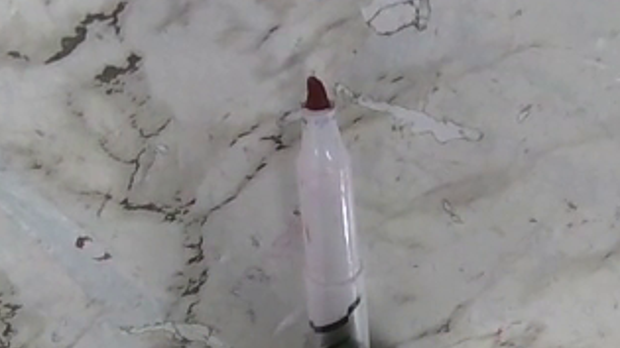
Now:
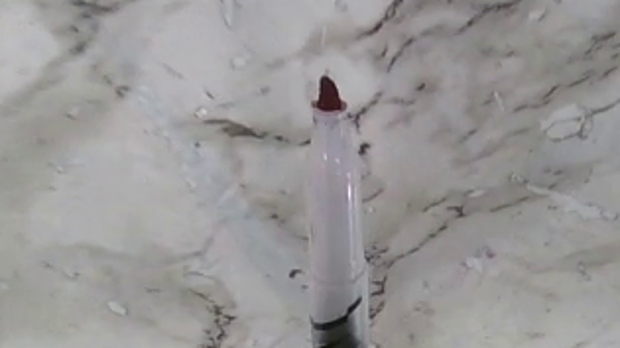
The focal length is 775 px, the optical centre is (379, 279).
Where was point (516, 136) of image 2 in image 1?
[333, 31]
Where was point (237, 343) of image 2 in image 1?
[30, 339]
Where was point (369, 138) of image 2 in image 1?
[135, 46]
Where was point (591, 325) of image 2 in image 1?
[472, 280]
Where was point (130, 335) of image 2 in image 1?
out of view
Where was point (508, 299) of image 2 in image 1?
[363, 255]
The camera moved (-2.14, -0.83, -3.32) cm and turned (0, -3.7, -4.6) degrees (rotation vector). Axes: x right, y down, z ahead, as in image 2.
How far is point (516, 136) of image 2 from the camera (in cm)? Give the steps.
Same point in image 1: (333, 31)
Lens distortion: small
With the camera's turn undone = (333, 31) rotated by (0, 3.7, 4.6) degrees = (403, 30)
Parallax in x = 403 - 516 = -113 px
Pixels from centre = 403 - 379 = 24 px
Depth = (focal length · move right - pixels from centre · move ahead) / parallax = (775 · (-2.14) - 24 · (-3.32)) / (-113) = (-1658.5 - (-79.68)) / (-113) = -1578.82 / (-113) = 14.0 cm
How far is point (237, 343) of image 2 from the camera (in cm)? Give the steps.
Same point in image 1: (30, 339)
Lens distortion: small
With the camera's turn undone = (30, 339) rotated by (0, 3.7, 4.6) degrees = (85, 312)
Parallax in x = 85 - 237 = -152 px
Pixels from centre = 85 - 379 = -294 px
Depth = (focal length · move right - pixels from centre · move ahead) / parallax = (775 · (-2.14) - (-294) · (-3.32)) / (-152) = (-1658.5 - 976.08) / (-152) = -2634.58 / (-152) = 17.3 cm
